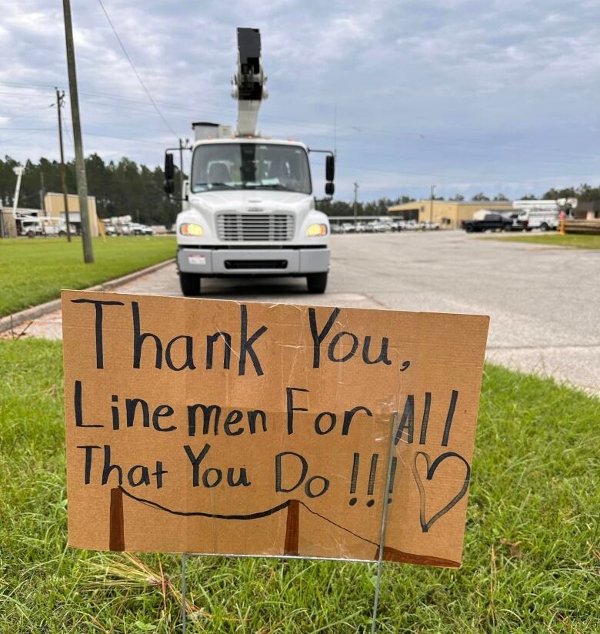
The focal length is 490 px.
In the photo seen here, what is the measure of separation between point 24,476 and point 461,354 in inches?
71.7

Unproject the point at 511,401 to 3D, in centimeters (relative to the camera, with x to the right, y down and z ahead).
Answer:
(126, 50, 290)

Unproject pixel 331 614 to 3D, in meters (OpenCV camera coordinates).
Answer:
(0.09, 0.85, 1.40)

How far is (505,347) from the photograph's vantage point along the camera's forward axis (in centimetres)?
448

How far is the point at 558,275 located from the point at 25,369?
10.5 m

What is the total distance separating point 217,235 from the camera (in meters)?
7.34

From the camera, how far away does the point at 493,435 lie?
246 centimetres

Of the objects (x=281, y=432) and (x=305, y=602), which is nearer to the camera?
(x=281, y=432)

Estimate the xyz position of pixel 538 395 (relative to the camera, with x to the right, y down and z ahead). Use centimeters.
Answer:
(149, 49, 302)

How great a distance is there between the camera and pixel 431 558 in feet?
4.11

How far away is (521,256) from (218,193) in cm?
1178

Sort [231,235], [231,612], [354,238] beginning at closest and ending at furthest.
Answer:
[231,612]
[231,235]
[354,238]

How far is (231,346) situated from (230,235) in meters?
6.43

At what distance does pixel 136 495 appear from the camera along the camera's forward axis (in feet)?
4.04

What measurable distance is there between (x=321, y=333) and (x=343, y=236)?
51.4 metres

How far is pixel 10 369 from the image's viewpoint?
338 centimetres

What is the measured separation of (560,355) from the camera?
13.8 feet

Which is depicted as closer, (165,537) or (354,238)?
(165,537)

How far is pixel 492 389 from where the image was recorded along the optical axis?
3.09m

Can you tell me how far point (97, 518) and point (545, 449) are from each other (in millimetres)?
1975

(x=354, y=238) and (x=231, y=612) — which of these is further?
(x=354, y=238)

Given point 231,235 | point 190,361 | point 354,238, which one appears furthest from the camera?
point 354,238

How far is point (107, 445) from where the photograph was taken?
1204 millimetres
